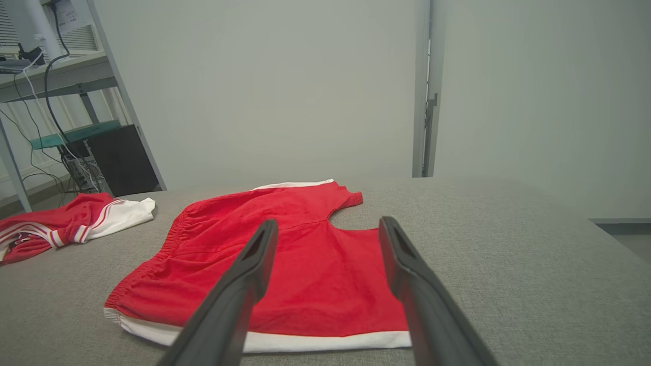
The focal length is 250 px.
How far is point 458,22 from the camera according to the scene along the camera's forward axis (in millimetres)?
608

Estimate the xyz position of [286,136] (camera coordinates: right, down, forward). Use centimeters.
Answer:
(-12.7, -21.8, 81.2)

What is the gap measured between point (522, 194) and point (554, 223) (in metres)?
0.093

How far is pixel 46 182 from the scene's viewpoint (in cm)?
195.2

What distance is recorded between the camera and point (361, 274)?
0.853 feet

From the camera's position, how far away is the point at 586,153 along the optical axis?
692mm

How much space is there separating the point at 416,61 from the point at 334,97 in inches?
9.44

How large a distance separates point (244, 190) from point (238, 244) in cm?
22.6

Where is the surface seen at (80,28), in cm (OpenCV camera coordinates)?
(-94.1, -67.9, 90.2)

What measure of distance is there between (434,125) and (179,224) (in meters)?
0.699

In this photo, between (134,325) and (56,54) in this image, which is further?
(56,54)

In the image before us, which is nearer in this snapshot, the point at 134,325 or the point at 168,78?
the point at 134,325

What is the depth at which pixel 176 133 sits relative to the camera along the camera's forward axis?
864 mm

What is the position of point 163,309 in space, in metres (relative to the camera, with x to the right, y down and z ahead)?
(-0.148, 0.097, 0.227)

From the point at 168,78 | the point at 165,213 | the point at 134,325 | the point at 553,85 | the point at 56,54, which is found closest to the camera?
the point at 134,325

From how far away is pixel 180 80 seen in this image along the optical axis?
778 mm

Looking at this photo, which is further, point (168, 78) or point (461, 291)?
point (168, 78)

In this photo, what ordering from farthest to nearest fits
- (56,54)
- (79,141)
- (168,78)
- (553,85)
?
(79,141)
(56,54)
(168,78)
(553,85)

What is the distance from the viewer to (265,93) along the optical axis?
2.490 ft

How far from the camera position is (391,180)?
50.8 centimetres

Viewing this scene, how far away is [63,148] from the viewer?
117.6 centimetres

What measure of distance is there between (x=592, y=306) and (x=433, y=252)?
14.3 centimetres

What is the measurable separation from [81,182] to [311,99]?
4.406 ft
